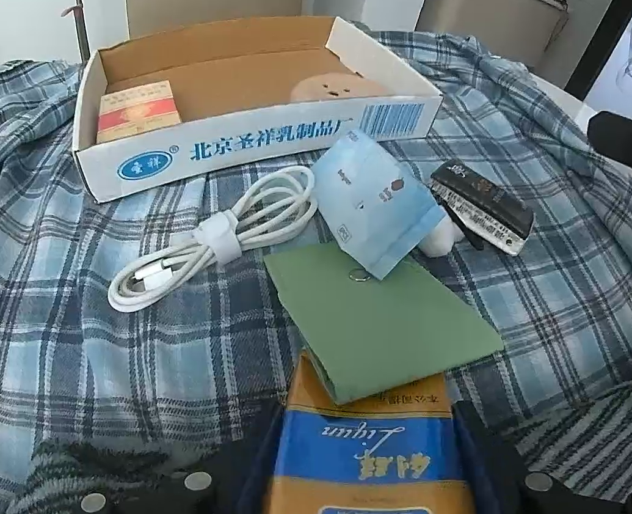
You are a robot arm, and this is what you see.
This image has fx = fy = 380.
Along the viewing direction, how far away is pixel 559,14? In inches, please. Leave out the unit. 48.5
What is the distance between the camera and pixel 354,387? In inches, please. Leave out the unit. 4.2
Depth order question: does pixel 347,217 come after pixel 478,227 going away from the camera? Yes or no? No.
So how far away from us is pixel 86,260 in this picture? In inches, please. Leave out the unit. 6.5
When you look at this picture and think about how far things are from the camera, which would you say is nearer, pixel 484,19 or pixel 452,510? pixel 452,510
